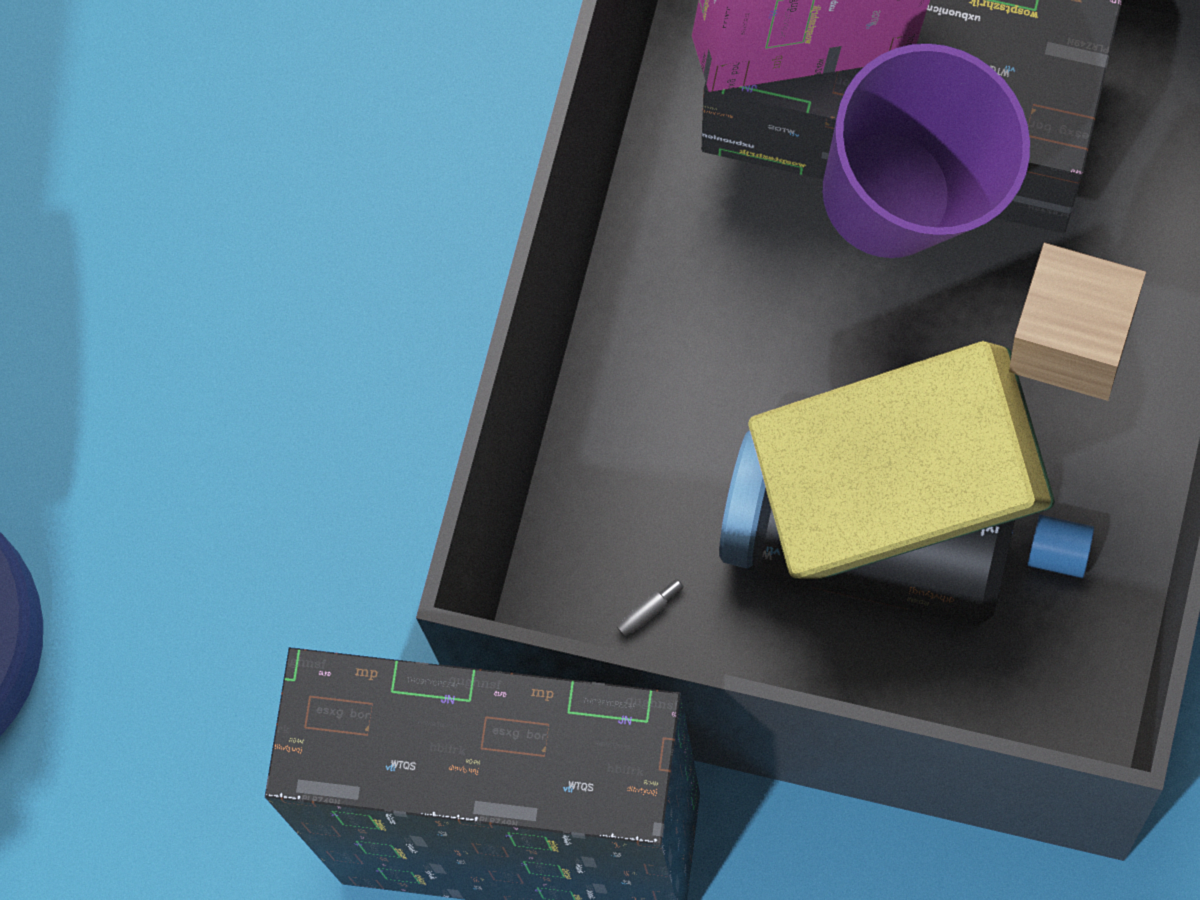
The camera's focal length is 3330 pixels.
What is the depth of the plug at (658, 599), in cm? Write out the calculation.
Real size ≈ 3.4 cm
Opposite edges: (621, 631), (680, 582)
Apparent size = √((680 − 621)² + (631 − 582)²) = 77 px
Distance from the camera = focal length × real size ÷ apparent size = 3330 × 3.4 ÷ 77 = 147.0 cm
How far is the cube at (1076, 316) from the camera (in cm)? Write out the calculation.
Real size ≈ 5.6 cm
Opposite edges: (1057, 385), (1094, 257)
Apparent size = √((1094 − 1057)² + (385 − 257)²) = 133 px
Distance from the camera = focal length × real size ÷ apparent size = 3330 × 5.6 ÷ 133 = 140.2 cm
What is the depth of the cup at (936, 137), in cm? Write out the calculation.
Real size ≈ 8.8 cm
Opposite edges: (823, 185), (1018, 103)
Apparent size = √((1018 − 823)² + (185 − 103)²) = 212 px
Distance from the camera = focal length × real size ÷ apparent size = 3330 × 8.8 ÷ 212 = 138.2 cm
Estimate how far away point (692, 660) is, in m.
1.484
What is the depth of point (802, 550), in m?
1.398
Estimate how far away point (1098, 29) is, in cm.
145.3
